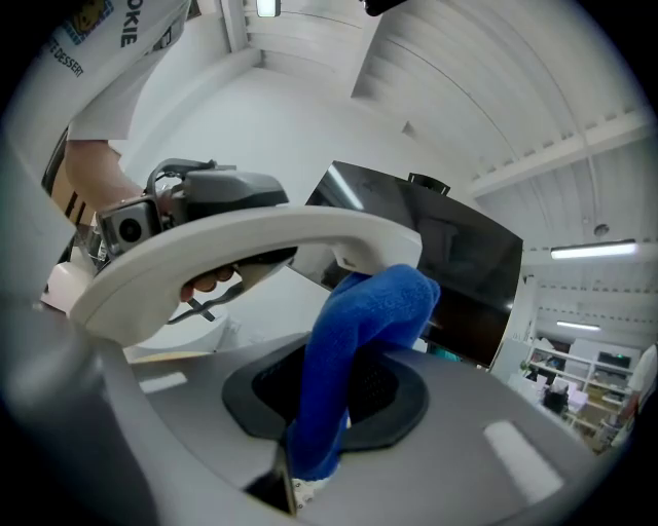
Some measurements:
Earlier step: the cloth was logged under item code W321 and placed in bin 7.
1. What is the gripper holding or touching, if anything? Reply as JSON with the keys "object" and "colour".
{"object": "cloth", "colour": "blue"}
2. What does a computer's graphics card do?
It processes and produces the images shown on the screen.
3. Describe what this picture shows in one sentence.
A wide-angle view inside a white room shows a blue fuzzy cloth by a pale curved gripper part, with a person's arm and a handheld device on the left and a large dark screen behind.
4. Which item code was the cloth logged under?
W321
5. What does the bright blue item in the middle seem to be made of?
It seems to be made of soft, fuzzy fabric, like a microfibre towel.
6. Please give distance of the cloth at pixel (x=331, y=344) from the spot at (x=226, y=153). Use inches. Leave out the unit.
67.7
